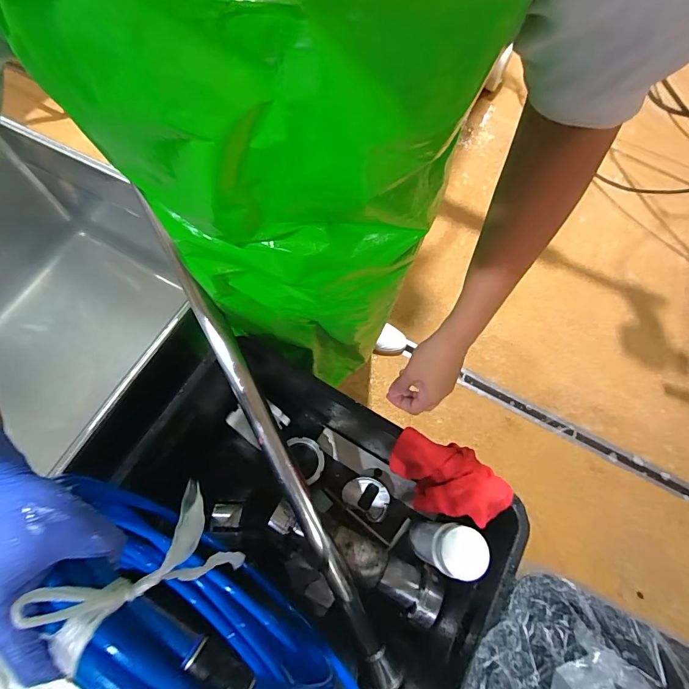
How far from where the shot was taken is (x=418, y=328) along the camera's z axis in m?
1.471

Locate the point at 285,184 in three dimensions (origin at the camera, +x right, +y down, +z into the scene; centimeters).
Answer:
(-3.9, -10.6, 26.7)

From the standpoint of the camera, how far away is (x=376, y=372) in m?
1.382

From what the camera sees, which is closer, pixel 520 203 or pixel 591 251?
pixel 520 203

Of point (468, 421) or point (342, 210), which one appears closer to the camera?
point (342, 210)

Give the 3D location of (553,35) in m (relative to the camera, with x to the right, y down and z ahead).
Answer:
(0.118, -0.174, 0.227)

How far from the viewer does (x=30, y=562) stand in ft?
0.806

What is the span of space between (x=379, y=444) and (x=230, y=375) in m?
0.299

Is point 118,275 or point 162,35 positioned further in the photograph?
point 118,275

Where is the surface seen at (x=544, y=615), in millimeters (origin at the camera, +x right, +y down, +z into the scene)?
(254, 344, 509)

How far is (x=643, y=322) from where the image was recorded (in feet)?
4.954

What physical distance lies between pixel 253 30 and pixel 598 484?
5.006ft

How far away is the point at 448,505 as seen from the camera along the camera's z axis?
553mm

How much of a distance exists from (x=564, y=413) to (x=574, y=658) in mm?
1017

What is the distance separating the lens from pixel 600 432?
4.403ft

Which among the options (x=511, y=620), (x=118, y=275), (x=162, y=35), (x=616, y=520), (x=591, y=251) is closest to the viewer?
(x=162, y=35)

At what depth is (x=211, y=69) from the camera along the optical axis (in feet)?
0.605

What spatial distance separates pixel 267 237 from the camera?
13.22 inches

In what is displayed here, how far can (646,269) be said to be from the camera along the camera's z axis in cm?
167.5

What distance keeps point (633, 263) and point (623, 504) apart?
1.015m

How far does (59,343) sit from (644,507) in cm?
173.4

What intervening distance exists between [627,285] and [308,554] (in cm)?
162.1

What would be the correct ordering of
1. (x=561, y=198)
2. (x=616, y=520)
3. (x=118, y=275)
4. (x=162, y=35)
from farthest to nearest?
(x=616, y=520), (x=118, y=275), (x=561, y=198), (x=162, y=35)
